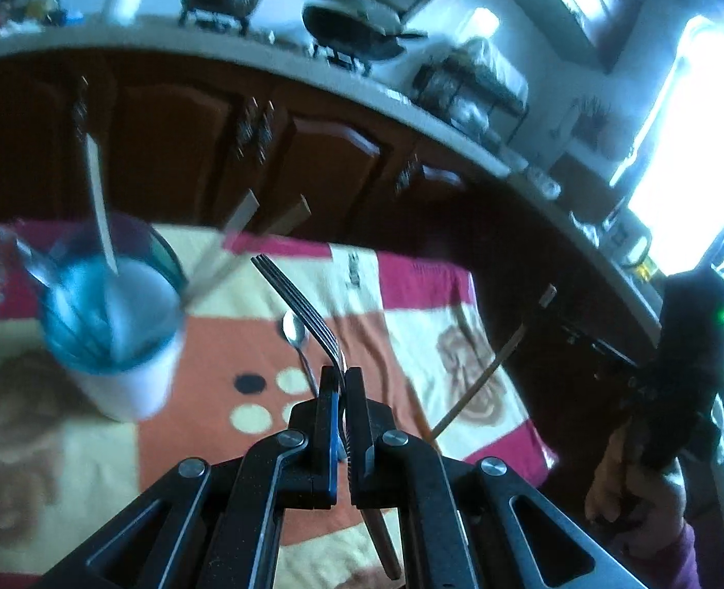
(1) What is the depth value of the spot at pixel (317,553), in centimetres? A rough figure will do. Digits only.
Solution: 21
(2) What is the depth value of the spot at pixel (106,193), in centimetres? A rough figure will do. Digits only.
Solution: 55
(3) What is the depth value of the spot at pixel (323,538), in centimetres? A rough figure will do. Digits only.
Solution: 23
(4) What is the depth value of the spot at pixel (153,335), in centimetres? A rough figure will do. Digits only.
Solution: 18
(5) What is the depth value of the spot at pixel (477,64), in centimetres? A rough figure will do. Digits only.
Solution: 94
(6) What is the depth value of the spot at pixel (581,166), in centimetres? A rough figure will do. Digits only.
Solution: 116
